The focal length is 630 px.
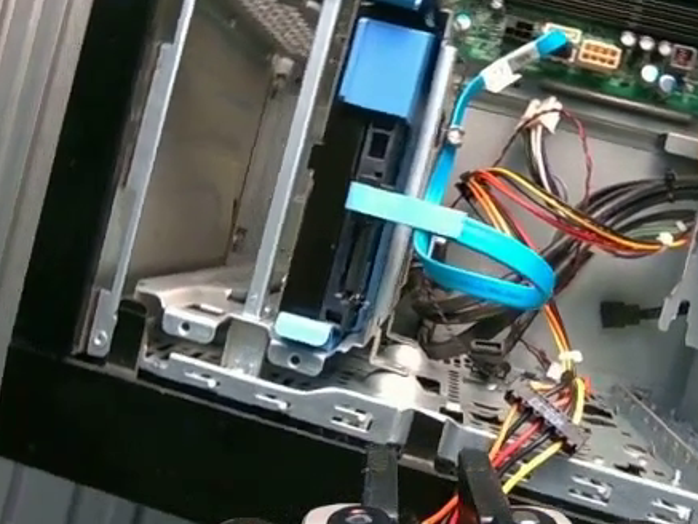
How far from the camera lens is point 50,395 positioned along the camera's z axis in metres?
0.19

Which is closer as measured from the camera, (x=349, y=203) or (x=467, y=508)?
(x=467, y=508)

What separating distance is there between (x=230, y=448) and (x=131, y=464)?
30mm

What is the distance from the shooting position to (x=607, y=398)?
320 mm

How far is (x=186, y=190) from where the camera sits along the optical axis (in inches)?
10.75

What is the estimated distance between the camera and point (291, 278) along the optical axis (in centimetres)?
19.9

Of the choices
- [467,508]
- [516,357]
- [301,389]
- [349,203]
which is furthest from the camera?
[516,357]

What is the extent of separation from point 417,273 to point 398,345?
4.1cm

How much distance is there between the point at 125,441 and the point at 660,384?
26.7 cm

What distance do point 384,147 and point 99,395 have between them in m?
0.11

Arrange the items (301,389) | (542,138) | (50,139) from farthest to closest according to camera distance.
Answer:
1. (50,139)
2. (542,138)
3. (301,389)

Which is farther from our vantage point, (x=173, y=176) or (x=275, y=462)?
(x=173, y=176)

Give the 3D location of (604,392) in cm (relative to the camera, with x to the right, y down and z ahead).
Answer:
(13.6, 6.9, 33.0)

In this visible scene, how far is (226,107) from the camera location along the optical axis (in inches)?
11.64

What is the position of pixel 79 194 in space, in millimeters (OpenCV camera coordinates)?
(-78, -20, 186)

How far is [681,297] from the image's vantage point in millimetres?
267

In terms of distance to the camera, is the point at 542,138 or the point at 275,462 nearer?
the point at 275,462

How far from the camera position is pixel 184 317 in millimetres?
200

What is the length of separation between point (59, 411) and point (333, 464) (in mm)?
82

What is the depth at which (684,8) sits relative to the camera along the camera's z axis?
0.29m

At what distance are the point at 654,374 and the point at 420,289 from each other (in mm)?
139

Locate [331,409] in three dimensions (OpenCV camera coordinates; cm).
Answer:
(-0.5, 4.2, 18.4)

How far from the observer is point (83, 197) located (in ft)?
0.61
